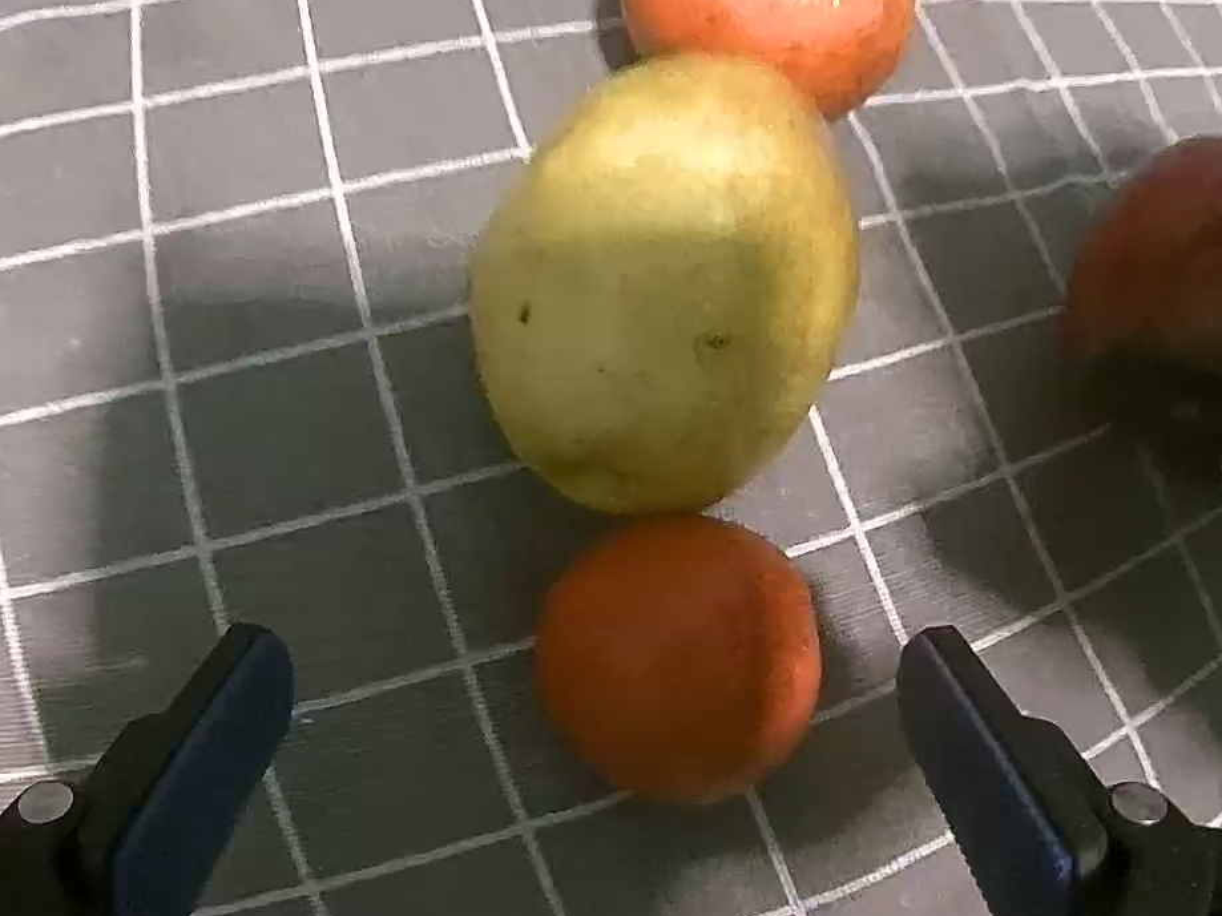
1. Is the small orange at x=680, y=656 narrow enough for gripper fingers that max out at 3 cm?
No.
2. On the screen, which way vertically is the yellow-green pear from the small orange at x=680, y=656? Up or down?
Up.
